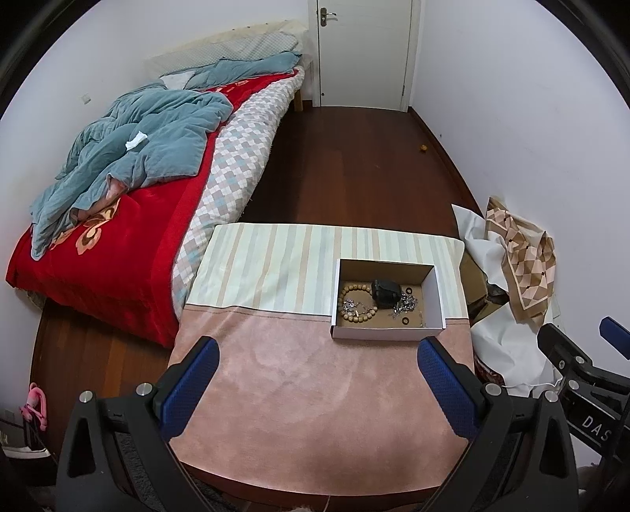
If you stretched a string from the spot at (279, 100) straight to the spot at (316, 179), how long would it be? Tell me briefly.
Answer:
Measured point to point, the spot at (279, 100) and the spot at (316, 179) are 498 mm apart.
Is the spot at (281, 213) further away from the camera than the spot at (380, 143)? (Y/N)
Answer:
N
Could you estimate how far the spot at (279, 100) is from the camera? Tell me briefly.
Answer:
Seen from the camera, the spot at (279, 100) lies at a depth of 1007 mm.
For this image, determine the depth of the spot at (484, 370). Tell me briefly.
Answer:
The camera sees the spot at (484, 370) at a depth of 635 mm.
Compute the norm of the vector from the spot at (268, 251) to the spot at (380, 143). Tell me briefly.
Answer:
Measured in 3D, the distance from the spot at (268, 251) to the spot at (380, 143) is 1455 mm.
If you measured straight from the spot at (281, 213) to the spot at (238, 314) with a ruler, what would you get? Tell me briefly.
Answer:
Straight-line distance, the spot at (281, 213) to the spot at (238, 314): 824 mm.
Could you estimate how far the spot at (268, 251) is from the camera? Tell me briefly.
Answer:
The spot at (268, 251) has a depth from the camera of 499 mm.
